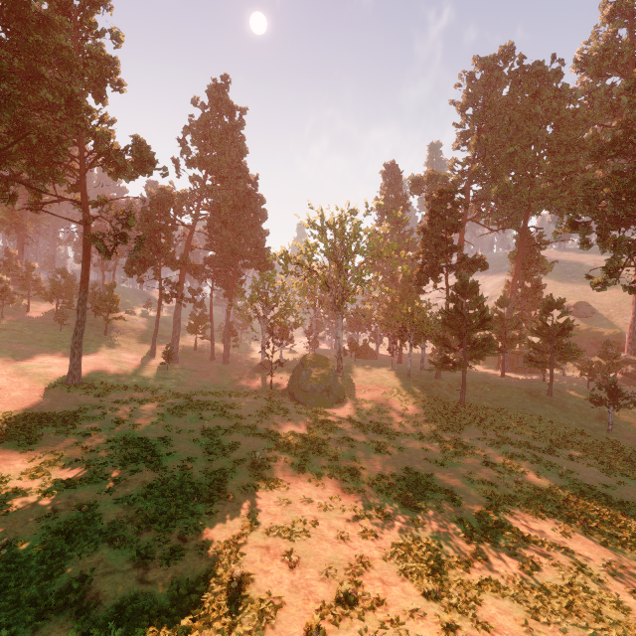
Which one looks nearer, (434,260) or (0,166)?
(0,166)

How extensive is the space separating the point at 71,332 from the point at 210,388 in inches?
1031

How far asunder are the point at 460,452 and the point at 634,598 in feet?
41.8

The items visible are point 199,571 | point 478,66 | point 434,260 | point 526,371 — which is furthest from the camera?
point 478,66

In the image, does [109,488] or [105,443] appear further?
[105,443]

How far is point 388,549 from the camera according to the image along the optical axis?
13406 millimetres

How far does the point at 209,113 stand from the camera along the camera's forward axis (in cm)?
4678

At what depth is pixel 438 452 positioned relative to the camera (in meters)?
24.3

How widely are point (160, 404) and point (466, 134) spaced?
65.5 m

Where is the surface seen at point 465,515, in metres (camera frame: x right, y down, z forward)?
(7.66, 10.24, 16.50)

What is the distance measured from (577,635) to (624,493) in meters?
14.6

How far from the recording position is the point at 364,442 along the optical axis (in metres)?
25.0

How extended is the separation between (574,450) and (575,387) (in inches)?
704

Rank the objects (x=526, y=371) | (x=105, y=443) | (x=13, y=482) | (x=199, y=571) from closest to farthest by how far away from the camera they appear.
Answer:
1. (x=199, y=571)
2. (x=13, y=482)
3. (x=105, y=443)
4. (x=526, y=371)

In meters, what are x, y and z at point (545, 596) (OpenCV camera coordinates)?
(8.14, 9.99, 11.40)

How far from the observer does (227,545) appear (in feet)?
41.2

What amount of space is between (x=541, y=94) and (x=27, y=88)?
6029 cm

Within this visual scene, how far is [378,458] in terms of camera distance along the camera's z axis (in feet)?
74.6

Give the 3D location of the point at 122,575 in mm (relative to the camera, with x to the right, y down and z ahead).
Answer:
(-6649, 8781, 10828)

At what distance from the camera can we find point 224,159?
44.9m

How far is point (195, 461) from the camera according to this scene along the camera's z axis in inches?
749

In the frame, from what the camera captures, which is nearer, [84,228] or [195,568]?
[195,568]

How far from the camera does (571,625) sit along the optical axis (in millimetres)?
10234
